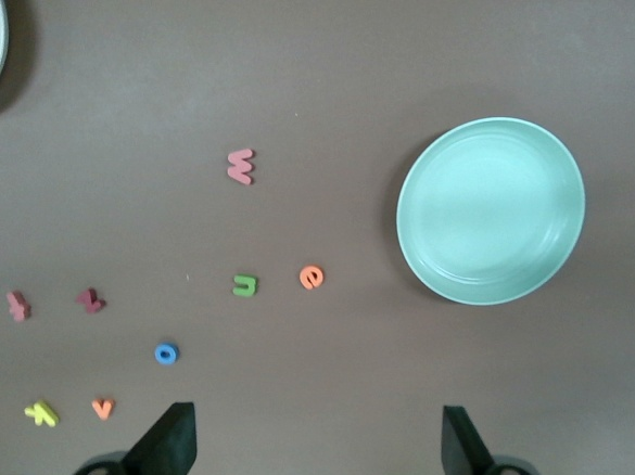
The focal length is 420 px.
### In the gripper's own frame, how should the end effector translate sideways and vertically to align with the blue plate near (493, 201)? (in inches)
right: 6.6 and up: 3.6

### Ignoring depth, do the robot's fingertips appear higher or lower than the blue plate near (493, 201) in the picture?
lower

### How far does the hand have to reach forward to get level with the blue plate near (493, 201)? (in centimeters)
30.2

